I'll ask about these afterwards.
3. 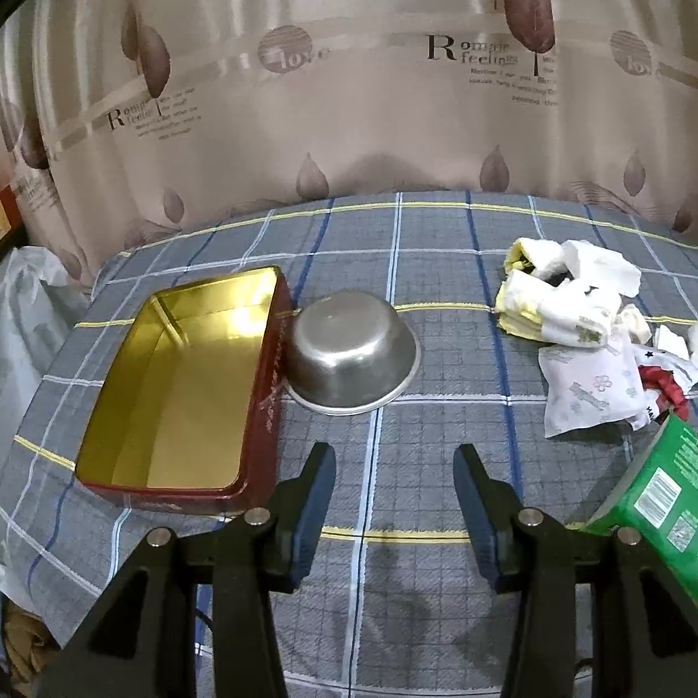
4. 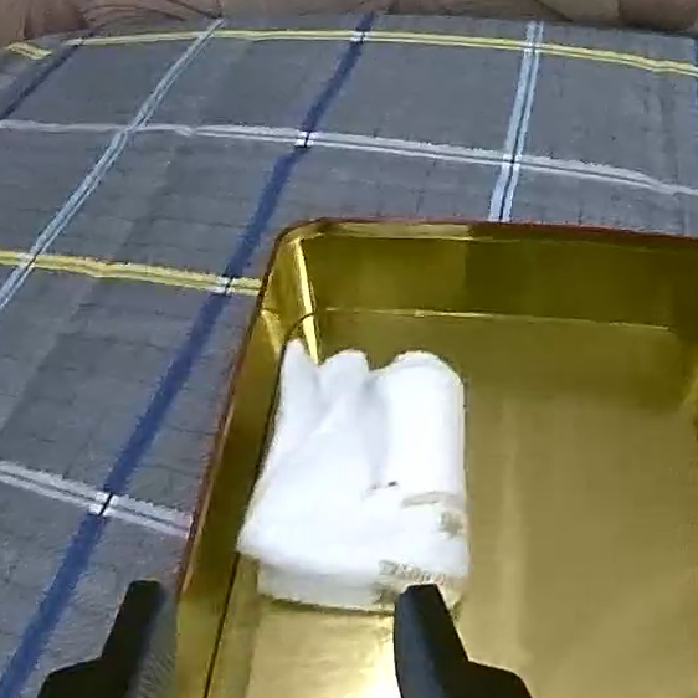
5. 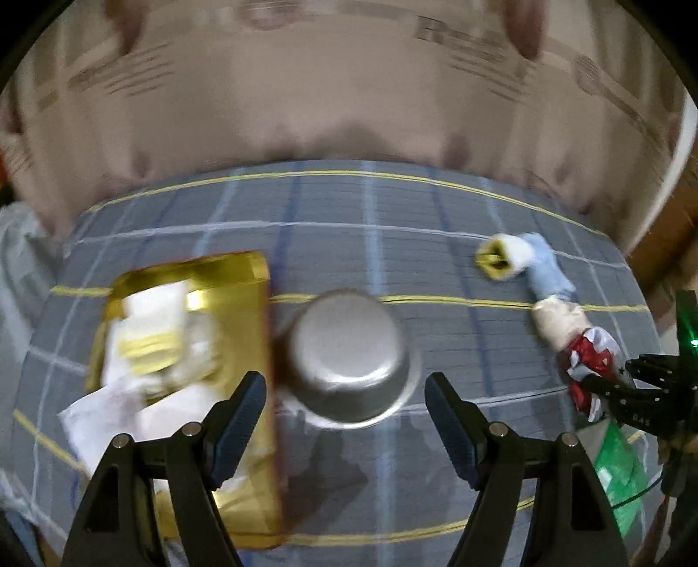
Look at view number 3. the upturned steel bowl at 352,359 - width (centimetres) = 11.6
